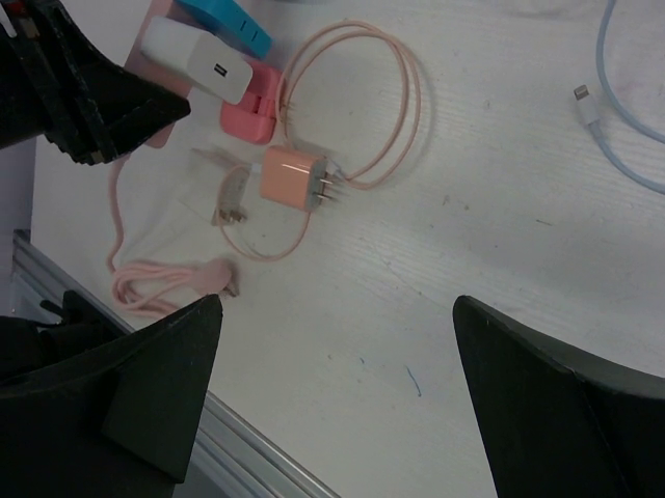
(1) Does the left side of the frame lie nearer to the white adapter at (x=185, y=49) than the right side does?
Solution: yes
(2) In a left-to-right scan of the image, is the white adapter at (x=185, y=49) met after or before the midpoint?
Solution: before
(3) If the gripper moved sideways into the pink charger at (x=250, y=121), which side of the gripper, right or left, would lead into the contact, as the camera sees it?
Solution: left
